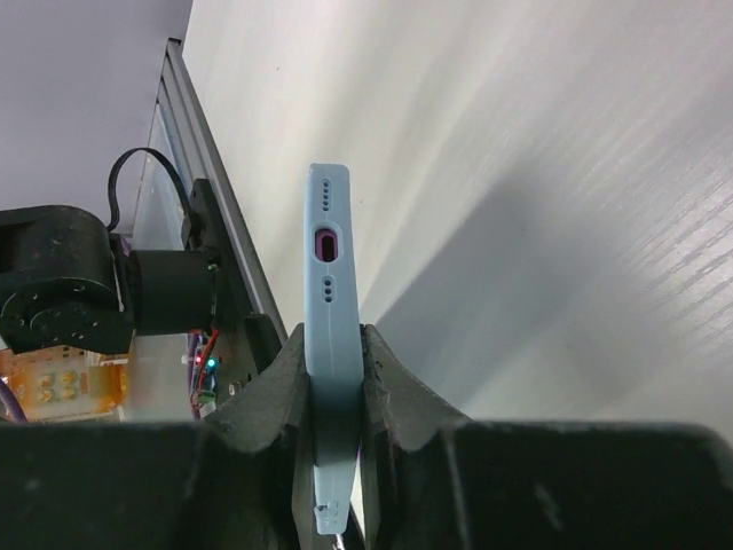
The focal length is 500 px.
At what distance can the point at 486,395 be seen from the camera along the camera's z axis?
0.566 ft

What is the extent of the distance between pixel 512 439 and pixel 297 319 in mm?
257

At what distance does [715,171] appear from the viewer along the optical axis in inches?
4.61

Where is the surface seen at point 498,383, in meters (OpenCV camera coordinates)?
(0.044, 0.036, 0.168)

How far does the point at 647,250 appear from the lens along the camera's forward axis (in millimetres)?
129

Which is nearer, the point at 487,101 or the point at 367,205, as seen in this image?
the point at 487,101

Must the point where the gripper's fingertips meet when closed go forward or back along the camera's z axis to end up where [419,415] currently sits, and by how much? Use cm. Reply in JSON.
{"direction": "back", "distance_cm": 7.0}

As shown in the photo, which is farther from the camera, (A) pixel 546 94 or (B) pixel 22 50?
(B) pixel 22 50

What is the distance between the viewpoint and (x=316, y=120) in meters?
0.265

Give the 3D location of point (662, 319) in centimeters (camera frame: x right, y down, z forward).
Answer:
(7.4, 1.1, 12.6)

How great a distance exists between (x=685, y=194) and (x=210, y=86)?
1.246 ft

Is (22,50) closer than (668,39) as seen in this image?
No

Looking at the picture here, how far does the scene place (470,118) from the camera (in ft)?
0.582

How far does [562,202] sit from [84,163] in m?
0.609

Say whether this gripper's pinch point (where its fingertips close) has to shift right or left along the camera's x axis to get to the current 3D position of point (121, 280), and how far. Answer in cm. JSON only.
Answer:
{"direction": "left", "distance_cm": 15.4}

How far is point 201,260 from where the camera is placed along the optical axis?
35.3 centimetres

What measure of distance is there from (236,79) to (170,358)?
302 mm

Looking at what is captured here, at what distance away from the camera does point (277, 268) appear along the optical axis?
30.8 cm

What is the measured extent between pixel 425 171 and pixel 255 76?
0.626 ft

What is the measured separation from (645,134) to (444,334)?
93mm

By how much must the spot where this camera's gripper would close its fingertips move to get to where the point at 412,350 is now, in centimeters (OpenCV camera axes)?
(2.7, 1.3, 5.5)

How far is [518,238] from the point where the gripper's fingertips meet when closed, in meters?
0.065

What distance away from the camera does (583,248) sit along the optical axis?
0.143 m

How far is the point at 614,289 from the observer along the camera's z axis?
0.447 feet

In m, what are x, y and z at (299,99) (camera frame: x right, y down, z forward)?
(-0.038, -0.100, 0.280)

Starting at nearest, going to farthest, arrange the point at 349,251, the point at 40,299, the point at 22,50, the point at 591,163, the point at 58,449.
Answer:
the point at 58,449 → the point at 349,251 → the point at 591,163 → the point at 40,299 → the point at 22,50

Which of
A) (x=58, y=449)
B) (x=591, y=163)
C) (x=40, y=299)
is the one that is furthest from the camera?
(x=40, y=299)
